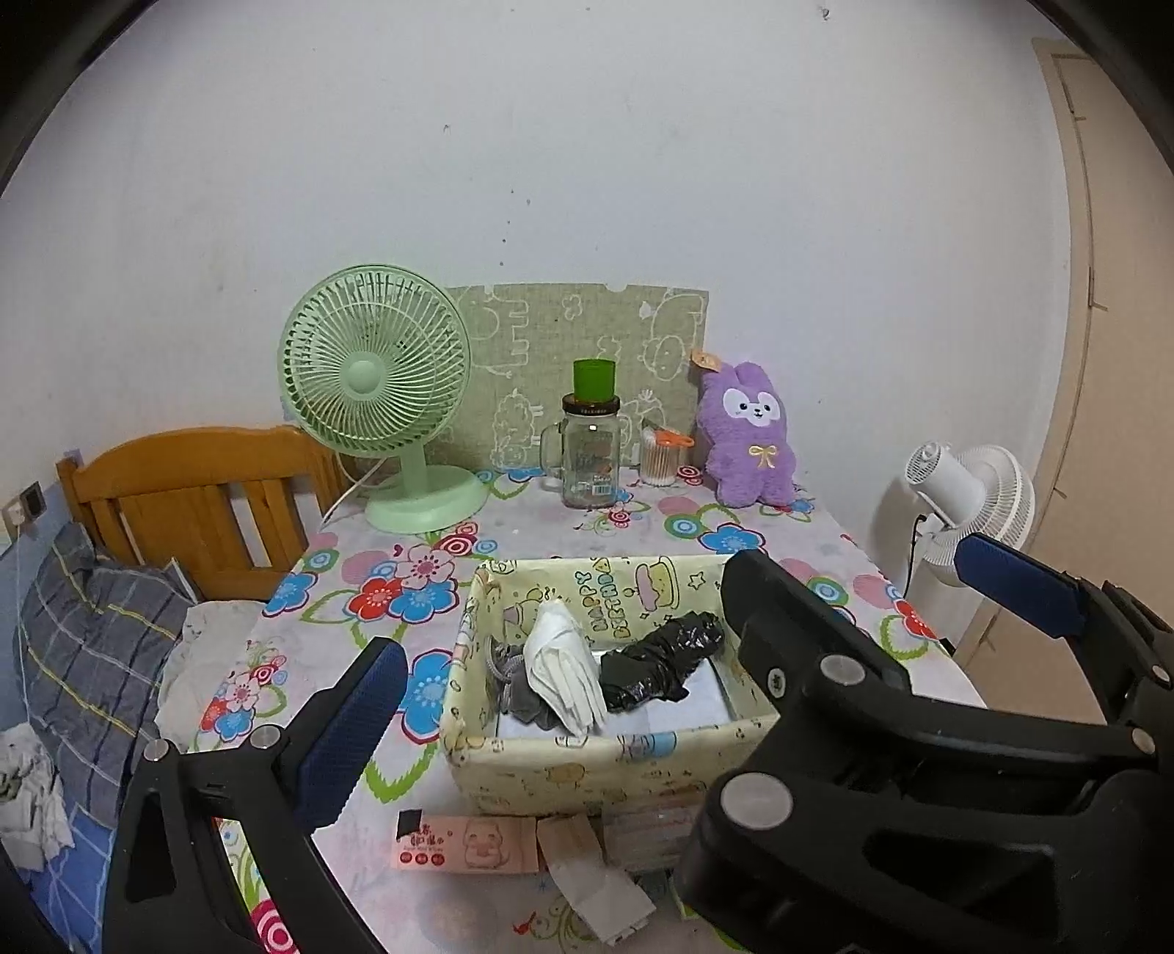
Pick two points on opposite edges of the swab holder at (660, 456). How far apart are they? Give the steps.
Real size ≈ 6.8 cm
Edges: (640, 452), (684, 463)
Size in pixels = √((684 - 640)² + (463 - 452)²) = 45 px
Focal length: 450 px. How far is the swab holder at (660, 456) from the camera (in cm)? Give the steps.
Distance = focal length × real size / size in pixels = 450 × 6.8 / 45 = 68.0 cm
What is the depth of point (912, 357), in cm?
66.3
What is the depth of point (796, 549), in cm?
50.7
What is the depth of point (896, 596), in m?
0.423
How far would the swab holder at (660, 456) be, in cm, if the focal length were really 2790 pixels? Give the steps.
Distance = focal length × real size / size in pixels = 2790 × 6.8 / 45 = 421.6 cm
